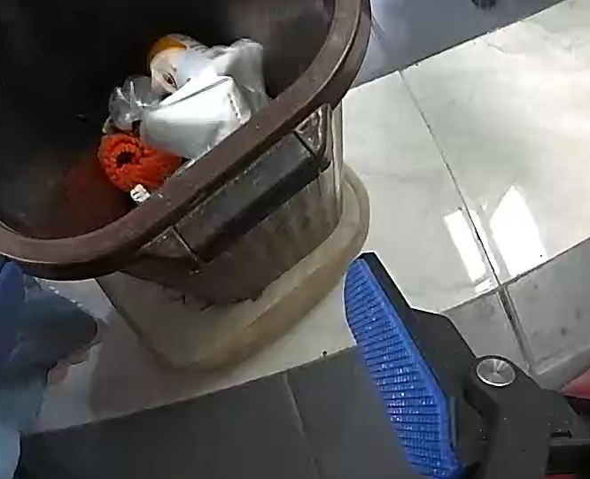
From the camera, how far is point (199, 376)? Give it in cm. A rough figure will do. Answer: 71 cm
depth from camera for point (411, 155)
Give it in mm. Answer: 742 mm
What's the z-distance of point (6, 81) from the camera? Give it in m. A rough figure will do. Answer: 0.39 m
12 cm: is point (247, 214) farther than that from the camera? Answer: yes
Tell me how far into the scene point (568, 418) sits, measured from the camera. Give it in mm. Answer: 81 mm
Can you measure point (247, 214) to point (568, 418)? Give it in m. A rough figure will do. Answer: 0.15 m
